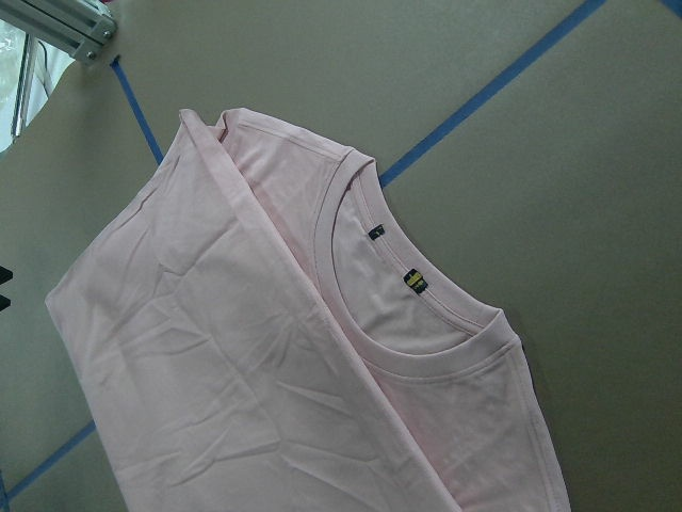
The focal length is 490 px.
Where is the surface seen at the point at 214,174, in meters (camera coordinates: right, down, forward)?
(-0.123, -0.077, 0.476)

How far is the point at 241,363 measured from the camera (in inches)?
16.90

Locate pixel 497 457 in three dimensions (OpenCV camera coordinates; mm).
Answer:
(101, 132, 322)

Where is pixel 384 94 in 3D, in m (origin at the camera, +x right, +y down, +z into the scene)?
(0.034, -0.130, 0.399)

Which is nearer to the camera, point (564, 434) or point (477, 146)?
point (564, 434)

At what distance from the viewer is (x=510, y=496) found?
0.32 m

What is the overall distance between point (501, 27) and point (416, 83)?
0.07 m

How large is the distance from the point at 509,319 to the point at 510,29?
20.9 centimetres

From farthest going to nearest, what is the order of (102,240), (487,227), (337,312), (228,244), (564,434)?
(102,240) > (228,244) > (337,312) > (487,227) > (564,434)

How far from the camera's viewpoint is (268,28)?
47.0cm

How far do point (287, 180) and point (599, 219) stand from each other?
247 mm

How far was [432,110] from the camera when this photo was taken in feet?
1.24

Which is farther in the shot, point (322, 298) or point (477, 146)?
point (322, 298)

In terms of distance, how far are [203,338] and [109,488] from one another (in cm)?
18.6

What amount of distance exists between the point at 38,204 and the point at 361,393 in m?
0.49

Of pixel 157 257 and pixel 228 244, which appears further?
pixel 157 257

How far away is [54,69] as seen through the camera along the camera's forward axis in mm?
816

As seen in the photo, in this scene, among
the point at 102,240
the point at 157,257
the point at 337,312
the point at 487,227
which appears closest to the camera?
the point at 487,227

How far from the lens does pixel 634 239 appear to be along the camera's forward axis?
0.991 ft

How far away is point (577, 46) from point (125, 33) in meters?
0.49

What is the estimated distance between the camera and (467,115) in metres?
0.36

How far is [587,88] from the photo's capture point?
32.7cm

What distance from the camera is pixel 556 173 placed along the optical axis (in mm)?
329
